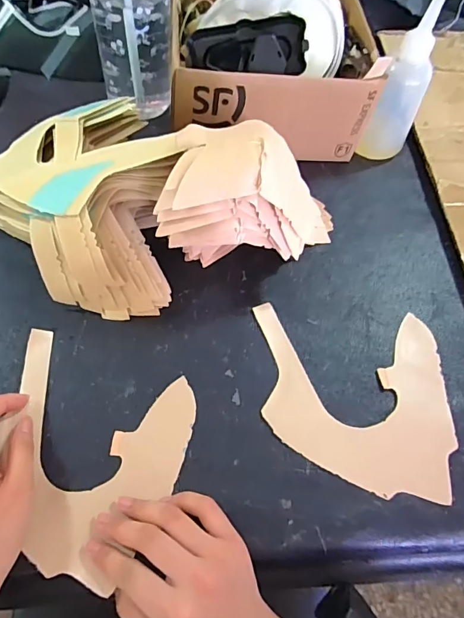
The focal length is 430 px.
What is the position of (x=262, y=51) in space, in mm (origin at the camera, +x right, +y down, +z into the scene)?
(27, -240, 413)

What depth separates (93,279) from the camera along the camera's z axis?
13.89 inches

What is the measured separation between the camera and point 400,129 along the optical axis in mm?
499

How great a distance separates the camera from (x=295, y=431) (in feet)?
1.141

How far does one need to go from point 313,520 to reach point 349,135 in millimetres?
384

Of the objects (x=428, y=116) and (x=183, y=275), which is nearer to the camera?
(x=183, y=275)

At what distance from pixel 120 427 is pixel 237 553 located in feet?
0.413

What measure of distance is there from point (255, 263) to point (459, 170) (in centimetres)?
26.1

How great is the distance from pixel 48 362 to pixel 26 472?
0.320 feet

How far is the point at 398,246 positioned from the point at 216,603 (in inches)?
14.32

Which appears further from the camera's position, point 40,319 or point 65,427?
point 40,319

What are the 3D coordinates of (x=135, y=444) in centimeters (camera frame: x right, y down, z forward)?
(-7.6, 10.7, 32.9)

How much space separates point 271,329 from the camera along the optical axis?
392 millimetres

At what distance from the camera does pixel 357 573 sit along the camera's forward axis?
13.49 inches

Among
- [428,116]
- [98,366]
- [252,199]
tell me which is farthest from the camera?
[428,116]

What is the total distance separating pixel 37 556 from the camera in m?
0.280

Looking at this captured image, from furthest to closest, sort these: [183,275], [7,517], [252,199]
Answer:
1. [183,275]
2. [252,199]
3. [7,517]

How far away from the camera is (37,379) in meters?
0.340

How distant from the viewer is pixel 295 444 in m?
0.343

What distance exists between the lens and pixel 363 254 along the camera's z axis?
448 millimetres

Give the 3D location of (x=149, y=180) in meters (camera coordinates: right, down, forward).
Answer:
(-0.069, -0.107, 0.357)

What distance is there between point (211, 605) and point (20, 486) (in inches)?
5.65

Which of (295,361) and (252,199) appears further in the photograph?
(295,361)
